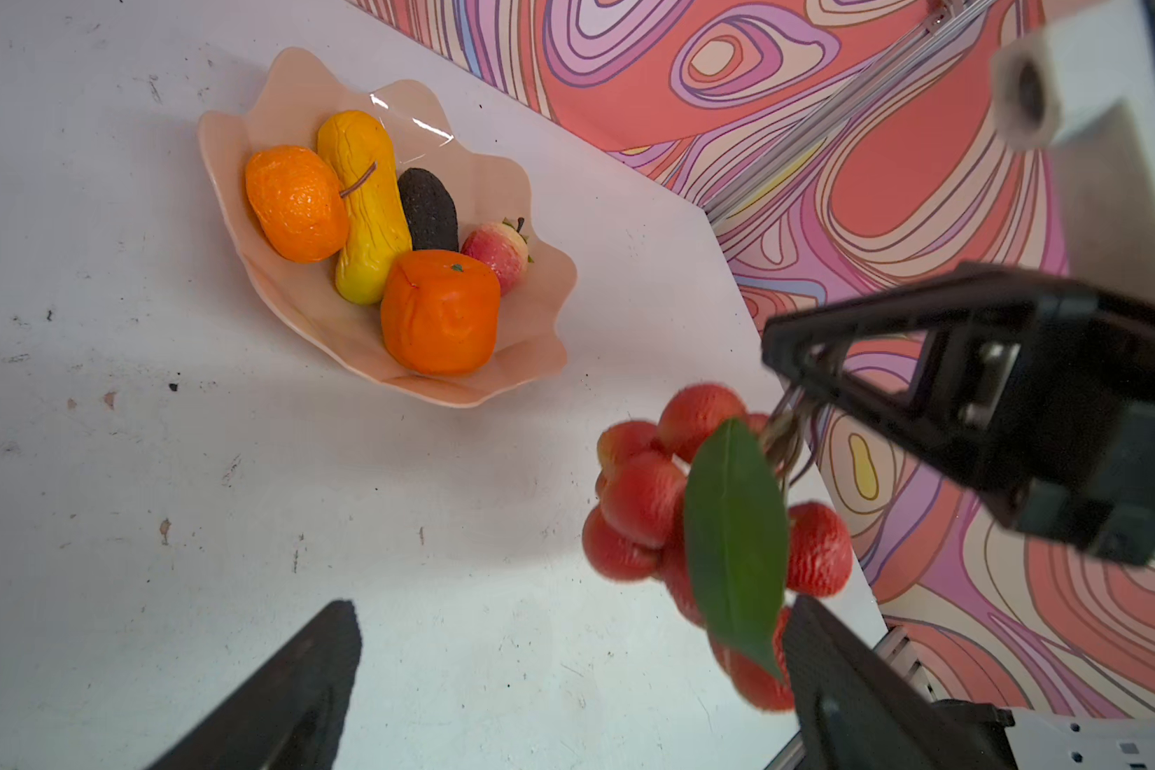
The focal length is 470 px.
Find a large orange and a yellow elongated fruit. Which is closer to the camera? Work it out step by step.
Large orange: at (292, 186), depth ≈ 25.3 cm
Yellow elongated fruit: at (353, 139), depth ≈ 30.2 cm
Compare the depths: 25.3 < 30.2
Closer: large orange
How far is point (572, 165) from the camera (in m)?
0.632
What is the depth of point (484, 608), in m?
0.291
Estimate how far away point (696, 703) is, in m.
0.369
